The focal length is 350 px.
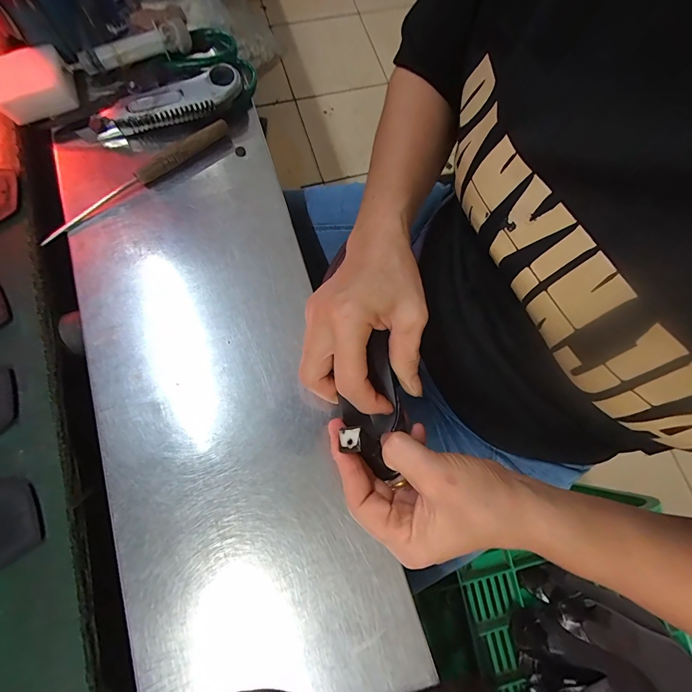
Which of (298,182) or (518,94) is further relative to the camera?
(298,182)

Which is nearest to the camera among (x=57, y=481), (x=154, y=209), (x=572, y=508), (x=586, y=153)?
(x=586, y=153)

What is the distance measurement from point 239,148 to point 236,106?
0.159 ft

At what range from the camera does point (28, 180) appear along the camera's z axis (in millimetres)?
352

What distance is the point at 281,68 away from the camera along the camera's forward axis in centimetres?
144.3

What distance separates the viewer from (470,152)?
0.734 feet

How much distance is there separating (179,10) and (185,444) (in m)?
0.45

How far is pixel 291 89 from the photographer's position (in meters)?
1.45

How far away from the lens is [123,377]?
28.7 centimetres

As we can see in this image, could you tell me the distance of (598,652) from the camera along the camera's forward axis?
16.99 inches

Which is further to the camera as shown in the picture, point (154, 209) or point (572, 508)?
point (154, 209)

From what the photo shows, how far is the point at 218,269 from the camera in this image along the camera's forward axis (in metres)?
0.32

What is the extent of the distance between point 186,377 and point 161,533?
0.12 metres

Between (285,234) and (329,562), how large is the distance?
0.28 meters

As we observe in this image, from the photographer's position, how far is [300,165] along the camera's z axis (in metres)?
1.30

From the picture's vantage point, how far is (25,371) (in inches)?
11.83

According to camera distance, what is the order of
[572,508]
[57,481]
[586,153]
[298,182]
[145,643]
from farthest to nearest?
[298,182] → [57,481] → [145,643] → [572,508] → [586,153]

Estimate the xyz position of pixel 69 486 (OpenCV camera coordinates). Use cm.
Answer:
(-22.2, 11.3, 28.0)

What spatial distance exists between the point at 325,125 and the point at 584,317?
151.9 cm

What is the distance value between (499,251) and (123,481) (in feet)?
1.04

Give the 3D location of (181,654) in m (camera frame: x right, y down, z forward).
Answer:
(-0.114, 0.214, 0.241)

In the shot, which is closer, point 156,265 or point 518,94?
point 518,94

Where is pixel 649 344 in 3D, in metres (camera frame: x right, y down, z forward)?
(0.141, -0.001, 0.162)
